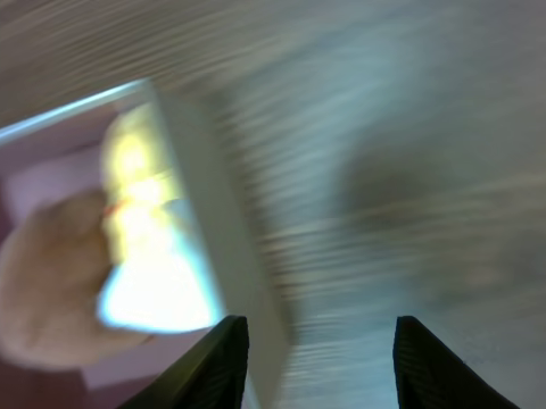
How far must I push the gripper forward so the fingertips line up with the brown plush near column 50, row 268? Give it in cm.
Approximately 10.3 cm.
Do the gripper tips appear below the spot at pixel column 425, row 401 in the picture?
No.
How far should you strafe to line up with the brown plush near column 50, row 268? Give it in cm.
15.3 cm left or so.
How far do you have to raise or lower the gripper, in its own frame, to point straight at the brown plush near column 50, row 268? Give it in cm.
Move the gripper 5.1 cm down.
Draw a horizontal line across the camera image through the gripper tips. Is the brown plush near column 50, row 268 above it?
Yes.
